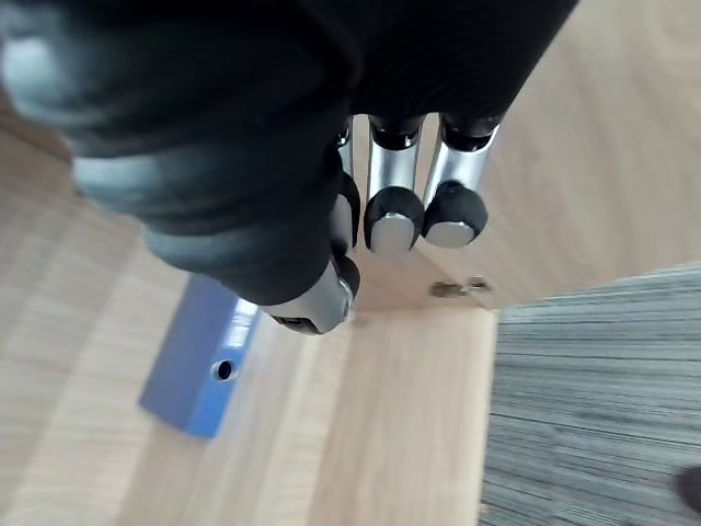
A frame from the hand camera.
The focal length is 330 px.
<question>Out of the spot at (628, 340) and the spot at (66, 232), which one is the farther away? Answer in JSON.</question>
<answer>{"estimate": "spot at (628, 340)"}</answer>
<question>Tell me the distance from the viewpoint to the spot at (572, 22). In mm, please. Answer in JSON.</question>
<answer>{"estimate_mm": 241}</answer>
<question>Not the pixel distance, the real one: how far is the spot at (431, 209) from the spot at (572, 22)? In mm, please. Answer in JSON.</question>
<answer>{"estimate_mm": 258}</answer>
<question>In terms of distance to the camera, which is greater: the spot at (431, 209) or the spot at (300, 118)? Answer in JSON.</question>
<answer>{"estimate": "spot at (431, 209)"}</answer>
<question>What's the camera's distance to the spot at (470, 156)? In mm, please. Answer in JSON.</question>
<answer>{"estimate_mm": 114}</answer>
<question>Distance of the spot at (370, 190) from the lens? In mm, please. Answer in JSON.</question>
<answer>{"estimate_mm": 124}</answer>
